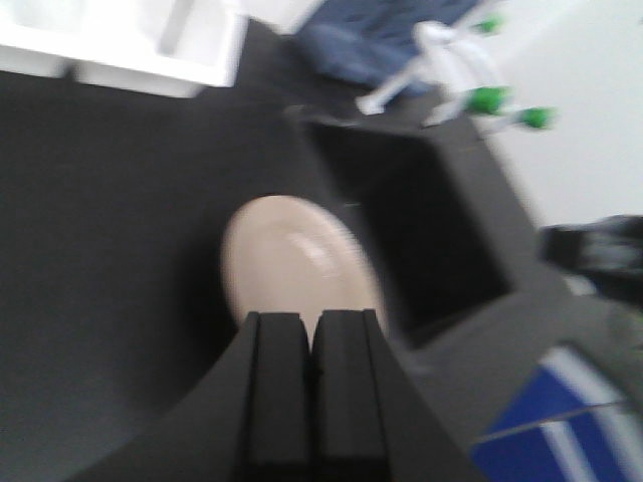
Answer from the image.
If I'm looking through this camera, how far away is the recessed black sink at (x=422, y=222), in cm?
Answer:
109.9 cm.
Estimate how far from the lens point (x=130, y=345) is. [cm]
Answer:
40.4 cm.
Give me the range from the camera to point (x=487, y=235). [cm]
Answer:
104.2 cm.
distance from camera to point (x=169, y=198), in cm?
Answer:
51.6 cm.
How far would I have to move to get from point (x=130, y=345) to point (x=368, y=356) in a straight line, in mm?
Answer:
350 mm.
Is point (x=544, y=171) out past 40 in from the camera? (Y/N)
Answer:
Y.
